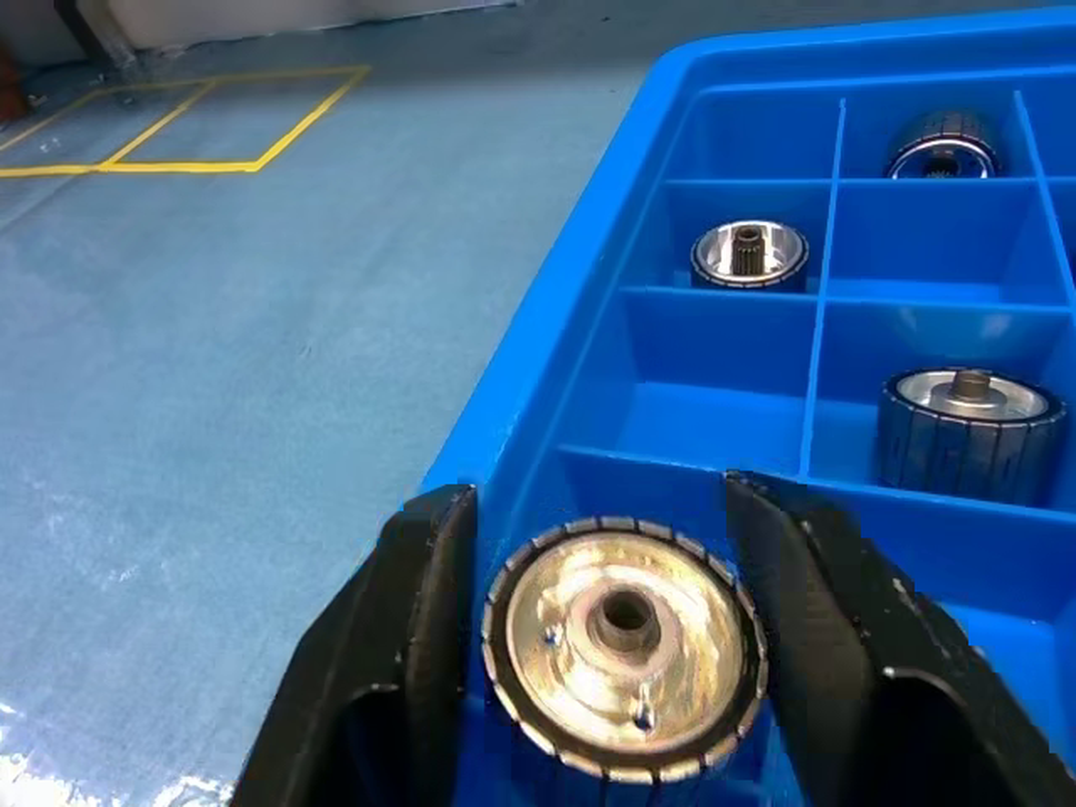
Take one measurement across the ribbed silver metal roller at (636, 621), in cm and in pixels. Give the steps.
Actual size: about 3.7 cm
Endpoints: (578, 767), (672, 532)
Size in the image = sqrt((672 - 578)^2 + (767 - 532)^2) = 253 px
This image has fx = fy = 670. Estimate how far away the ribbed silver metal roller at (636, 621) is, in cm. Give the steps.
Depth = focal length * actual size / size in the image = 670 * 3.7 / 253 = 9.8 cm
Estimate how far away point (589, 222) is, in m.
0.175
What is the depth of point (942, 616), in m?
0.068
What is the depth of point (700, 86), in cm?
22.8
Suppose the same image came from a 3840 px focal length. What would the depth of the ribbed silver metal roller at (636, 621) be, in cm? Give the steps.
Depth = focal length * actual size / size in the image = 3840 * 3.7 / 253 = 56.2 cm
